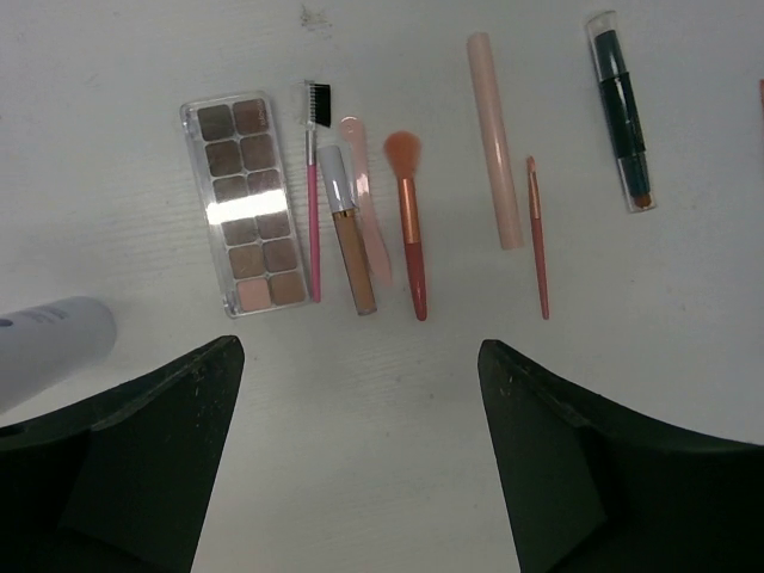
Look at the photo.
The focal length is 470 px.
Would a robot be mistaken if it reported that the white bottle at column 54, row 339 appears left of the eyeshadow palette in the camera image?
No
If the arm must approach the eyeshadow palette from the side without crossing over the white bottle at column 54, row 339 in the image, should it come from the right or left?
Right
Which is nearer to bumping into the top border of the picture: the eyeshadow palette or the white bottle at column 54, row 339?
The eyeshadow palette
